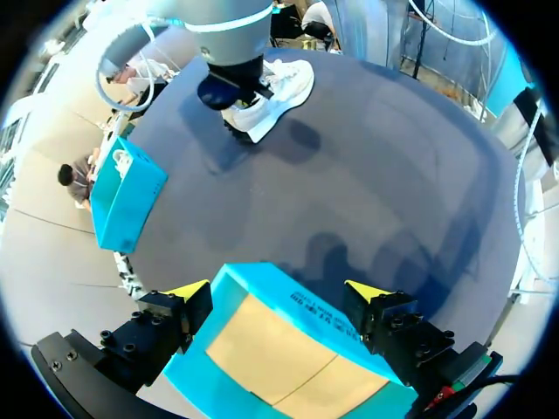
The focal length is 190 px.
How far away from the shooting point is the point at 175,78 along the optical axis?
29.25 inches

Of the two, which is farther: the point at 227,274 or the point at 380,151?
the point at 380,151

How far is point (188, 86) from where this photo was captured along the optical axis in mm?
632

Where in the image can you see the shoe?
(277, 92)

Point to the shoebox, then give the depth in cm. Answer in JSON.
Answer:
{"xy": [279, 349], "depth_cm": 28.8}

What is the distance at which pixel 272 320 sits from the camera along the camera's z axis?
30.8 centimetres

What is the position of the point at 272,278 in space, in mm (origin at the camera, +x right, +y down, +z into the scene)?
(-9, 94, 260)

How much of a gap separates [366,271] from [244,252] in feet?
0.759

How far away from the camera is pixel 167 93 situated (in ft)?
2.305

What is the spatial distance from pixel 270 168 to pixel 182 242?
279mm

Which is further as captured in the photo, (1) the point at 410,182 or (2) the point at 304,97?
(2) the point at 304,97

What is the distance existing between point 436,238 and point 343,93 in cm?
39.4

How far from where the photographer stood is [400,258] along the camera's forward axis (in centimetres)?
26.7

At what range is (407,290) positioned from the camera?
0.248 meters

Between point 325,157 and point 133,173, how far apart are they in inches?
19.21

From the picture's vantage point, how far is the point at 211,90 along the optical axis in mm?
224

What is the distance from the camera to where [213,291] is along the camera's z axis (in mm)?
208

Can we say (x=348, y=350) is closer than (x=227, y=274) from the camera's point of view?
Yes

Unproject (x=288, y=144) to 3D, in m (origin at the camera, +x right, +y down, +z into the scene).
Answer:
(0.023, -0.152, 0.384)
